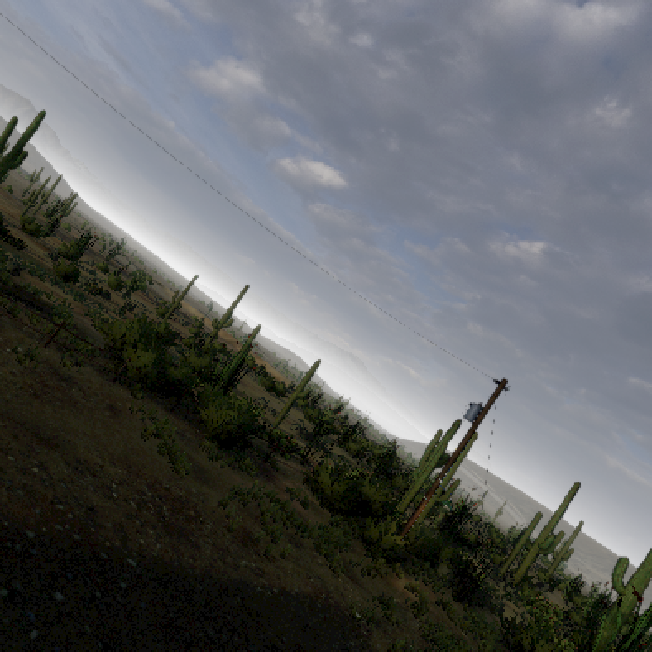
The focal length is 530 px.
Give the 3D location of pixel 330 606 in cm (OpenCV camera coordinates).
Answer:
(-1, 646, 1301)

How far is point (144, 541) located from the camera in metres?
9.11

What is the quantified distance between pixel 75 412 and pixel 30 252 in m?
33.4

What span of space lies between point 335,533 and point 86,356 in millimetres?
9782

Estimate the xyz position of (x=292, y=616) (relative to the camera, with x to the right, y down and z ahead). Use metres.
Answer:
(-0.76, 5.71, 10.99)

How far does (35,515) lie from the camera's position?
7.14 metres

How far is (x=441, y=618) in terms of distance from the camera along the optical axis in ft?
63.9

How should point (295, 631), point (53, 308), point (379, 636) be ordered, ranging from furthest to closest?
point (53, 308) → point (379, 636) → point (295, 631)

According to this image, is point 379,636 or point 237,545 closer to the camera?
point 237,545

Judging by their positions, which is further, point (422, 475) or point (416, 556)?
point (422, 475)

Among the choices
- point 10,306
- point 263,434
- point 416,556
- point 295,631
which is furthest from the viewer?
point 263,434

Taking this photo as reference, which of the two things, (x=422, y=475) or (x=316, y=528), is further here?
(x=422, y=475)

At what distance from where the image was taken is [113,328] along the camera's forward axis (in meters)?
18.3

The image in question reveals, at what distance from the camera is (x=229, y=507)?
1409 centimetres

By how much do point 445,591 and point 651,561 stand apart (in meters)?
7.34

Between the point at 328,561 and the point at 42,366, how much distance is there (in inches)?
377

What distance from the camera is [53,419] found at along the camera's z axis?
35.5 ft

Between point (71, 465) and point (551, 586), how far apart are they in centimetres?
7217

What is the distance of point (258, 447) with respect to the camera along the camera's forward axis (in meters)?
21.8

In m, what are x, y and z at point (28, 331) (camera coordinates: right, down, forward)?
(-8.94, 0.20, 14.83)

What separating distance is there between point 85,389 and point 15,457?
5837 mm

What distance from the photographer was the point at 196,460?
1542 cm

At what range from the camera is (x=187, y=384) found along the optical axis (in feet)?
63.7
